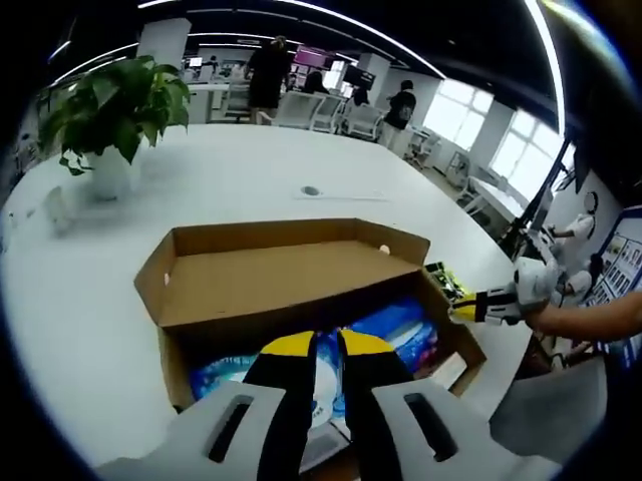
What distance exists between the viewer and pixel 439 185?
3691 mm

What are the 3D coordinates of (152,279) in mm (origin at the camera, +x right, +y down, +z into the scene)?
(-148, 34, 131)

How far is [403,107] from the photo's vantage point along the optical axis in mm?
2800

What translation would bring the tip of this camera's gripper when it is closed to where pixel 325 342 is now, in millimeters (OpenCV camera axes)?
(0, 52, 67)

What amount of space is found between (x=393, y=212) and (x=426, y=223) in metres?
0.111

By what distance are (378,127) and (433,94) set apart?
10.019 feet

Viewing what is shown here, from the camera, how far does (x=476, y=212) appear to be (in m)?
2.057

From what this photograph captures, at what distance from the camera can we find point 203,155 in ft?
1.623

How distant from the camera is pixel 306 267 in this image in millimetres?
247

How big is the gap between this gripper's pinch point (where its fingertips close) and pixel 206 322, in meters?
0.091

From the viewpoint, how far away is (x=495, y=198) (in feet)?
5.334

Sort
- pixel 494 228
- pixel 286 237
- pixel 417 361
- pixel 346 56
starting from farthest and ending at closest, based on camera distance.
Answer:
pixel 346 56
pixel 494 228
pixel 286 237
pixel 417 361

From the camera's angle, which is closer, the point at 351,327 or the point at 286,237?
the point at 351,327

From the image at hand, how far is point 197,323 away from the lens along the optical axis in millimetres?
129

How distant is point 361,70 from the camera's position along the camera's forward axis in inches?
112.42

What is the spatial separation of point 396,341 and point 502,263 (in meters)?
0.630

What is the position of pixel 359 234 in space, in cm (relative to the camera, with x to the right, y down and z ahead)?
(5.4, -0.7, 36.5)

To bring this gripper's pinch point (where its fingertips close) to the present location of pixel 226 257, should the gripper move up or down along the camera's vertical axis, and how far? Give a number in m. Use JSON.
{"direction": "up", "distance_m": 0.027}

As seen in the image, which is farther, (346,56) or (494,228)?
(346,56)

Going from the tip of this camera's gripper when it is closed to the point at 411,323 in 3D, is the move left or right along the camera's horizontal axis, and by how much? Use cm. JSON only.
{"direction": "right", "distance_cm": 10.2}

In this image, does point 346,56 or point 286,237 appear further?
point 346,56

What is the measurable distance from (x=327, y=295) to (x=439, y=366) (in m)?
0.154

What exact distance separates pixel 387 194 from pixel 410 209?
0.083 metres

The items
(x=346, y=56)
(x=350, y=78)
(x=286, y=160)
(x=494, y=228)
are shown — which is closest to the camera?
(x=286, y=160)

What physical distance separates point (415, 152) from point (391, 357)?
4.882m

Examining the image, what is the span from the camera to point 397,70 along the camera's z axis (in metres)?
4.892

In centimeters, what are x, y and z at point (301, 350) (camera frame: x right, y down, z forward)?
(-1.3, 5.2, 8.9)
